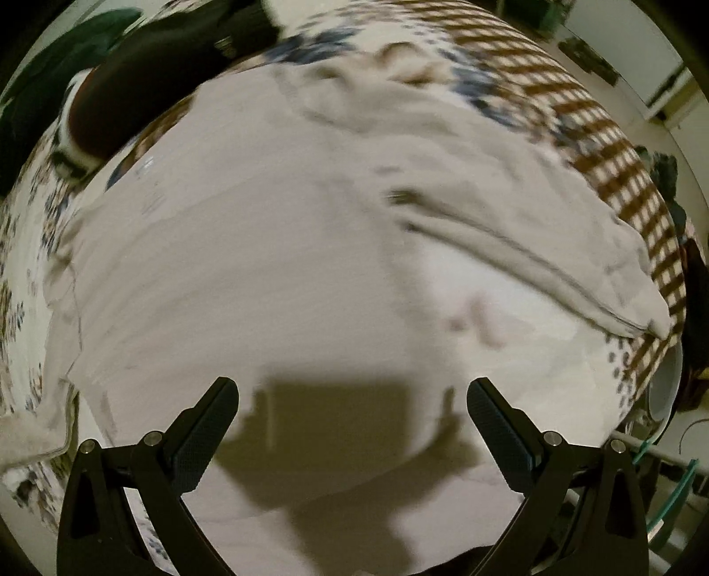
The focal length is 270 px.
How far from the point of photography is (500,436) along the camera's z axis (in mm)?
73

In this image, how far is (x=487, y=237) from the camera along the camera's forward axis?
6.45 inches

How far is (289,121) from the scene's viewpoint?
164mm

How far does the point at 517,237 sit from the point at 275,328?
170 millimetres

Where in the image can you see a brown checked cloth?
[621, 146]

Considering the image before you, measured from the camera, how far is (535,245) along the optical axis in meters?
0.161

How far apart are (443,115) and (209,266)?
202mm

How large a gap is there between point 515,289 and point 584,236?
0.303 ft

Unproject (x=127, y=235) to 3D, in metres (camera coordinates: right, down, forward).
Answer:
(-0.193, -0.055, 0.178)

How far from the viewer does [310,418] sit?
0.153 meters

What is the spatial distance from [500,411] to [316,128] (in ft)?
0.618

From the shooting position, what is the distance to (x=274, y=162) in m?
0.163

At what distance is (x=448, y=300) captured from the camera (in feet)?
0.531

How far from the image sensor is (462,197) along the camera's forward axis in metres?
0.166

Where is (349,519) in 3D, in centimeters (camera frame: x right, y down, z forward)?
(0.0, 14.7, 14.1)

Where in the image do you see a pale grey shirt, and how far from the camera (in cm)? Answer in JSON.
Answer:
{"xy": [275, 275], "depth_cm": 16.2}

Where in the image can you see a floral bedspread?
(27, 239)
